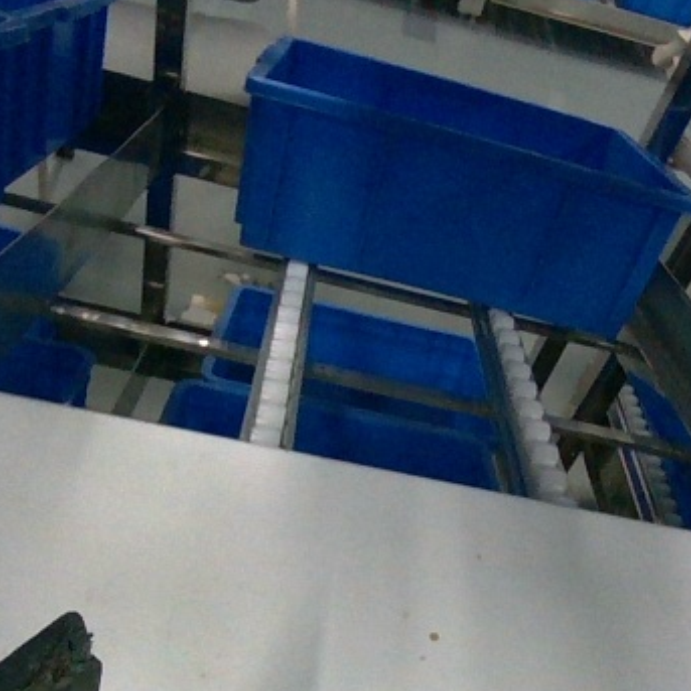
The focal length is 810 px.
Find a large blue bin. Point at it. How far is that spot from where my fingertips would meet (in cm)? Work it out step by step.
Where the fingertips would meet: pixel (429, 641), depth ~ 10.1 cm
Large blue bin: pixel (389, 172), depth ~ 78.2 cm
Forward = object depth - fingertip depth = 78.2 - 10.1 = 68.1 cm
Right of the fingertips ~ 2.2 cm
Down from the fingertips ~ -30.3 cm
Total distance = sqrt(forward**2 + right**2 + down**2) = sqrt(68.1**2 + 2.2**2 + (-30.3)**2) = 74.6 cm
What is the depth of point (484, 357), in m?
0.835
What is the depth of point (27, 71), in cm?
76.0
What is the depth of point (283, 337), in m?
0.711
